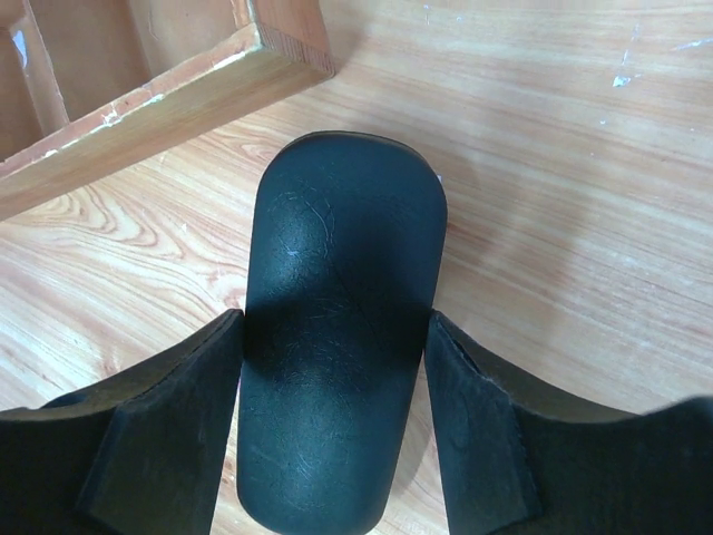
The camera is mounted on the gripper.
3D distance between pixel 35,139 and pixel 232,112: 13.3 cm.
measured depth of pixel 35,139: 22.6 cm.
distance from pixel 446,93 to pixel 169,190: 13.6 cm.
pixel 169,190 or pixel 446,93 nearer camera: Pixel 446,93.
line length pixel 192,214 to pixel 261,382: 9.9 cm.
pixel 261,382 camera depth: 14.3 cm.
